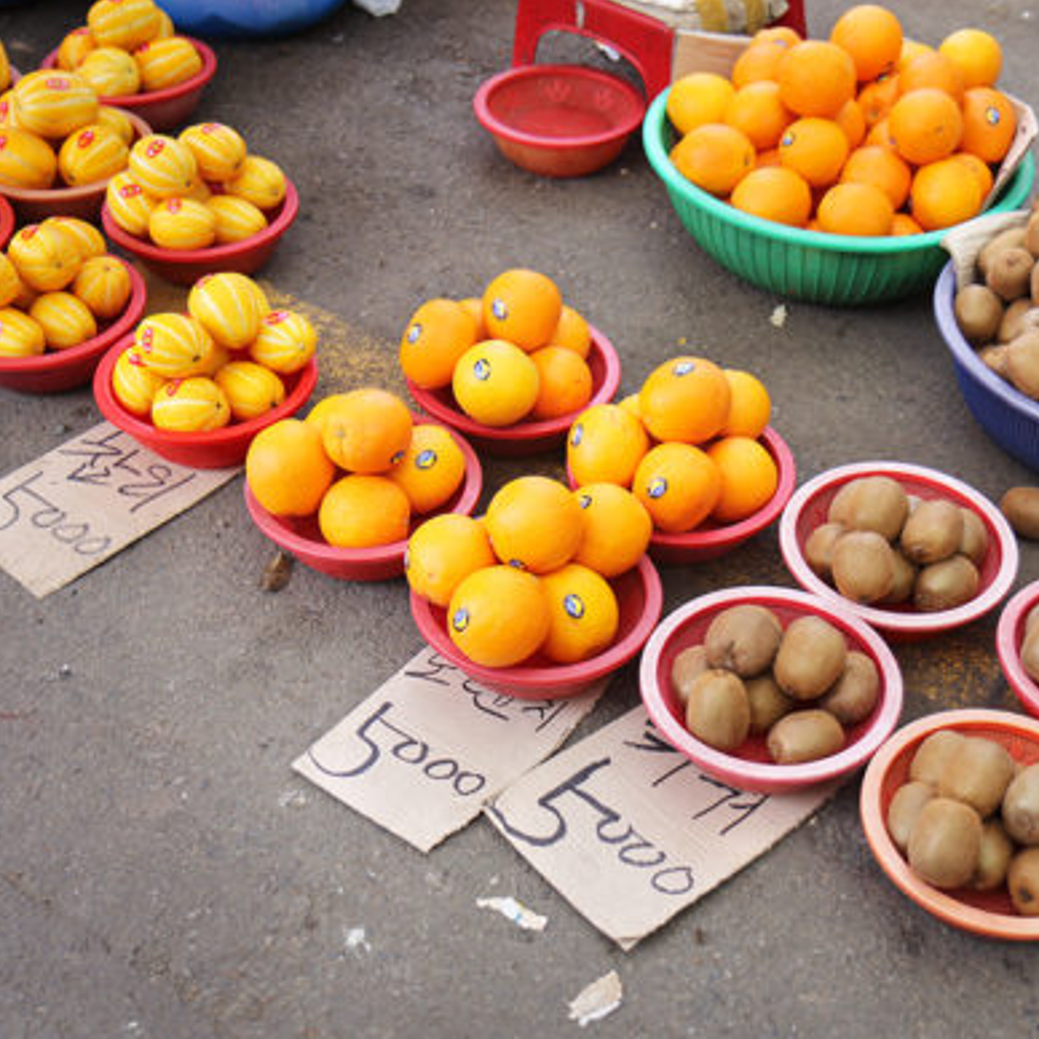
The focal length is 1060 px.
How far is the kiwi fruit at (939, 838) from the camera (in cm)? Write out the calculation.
Edge pixels: (943, 797), (943, 891)
Actual size ≈ 14.7 cm
Size in pixels = 891 - 797 = 94 px
Depth = focal length · actual size / size in pixels = 1060 · 14.7 / 94 = 165.8 cm
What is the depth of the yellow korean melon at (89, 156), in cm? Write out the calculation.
Edge pixels: (58, 155), (128, 155)
Actual size ≈ 19.6 cm
Size in pixels = 128 - 58 = 70 px
Depth = focal length · actual size / size in pixels = 1060 · 19.6 / 70 = 296.8 cm
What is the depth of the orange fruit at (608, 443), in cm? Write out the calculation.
Edge pixels: (623, 400), (623, 486)
Actual size ≈ 17.9 cm
Size in pixels = 486 - 400 = 86 px
Depth = focal length · actual size / size in pixels = 1060 · 17.9 / 86 = 220.6 cm
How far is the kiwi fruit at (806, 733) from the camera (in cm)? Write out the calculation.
Edge pixels: (766, 745), (845, 731)
Actual size ≈ 14.1 cm
Size in pixels = √((845 - 766)² + (745 - 731)²) = 80 px
Depth = focal length · actual size / size in pixels = 1060 · 14.1 / 80 = 186.8 cm
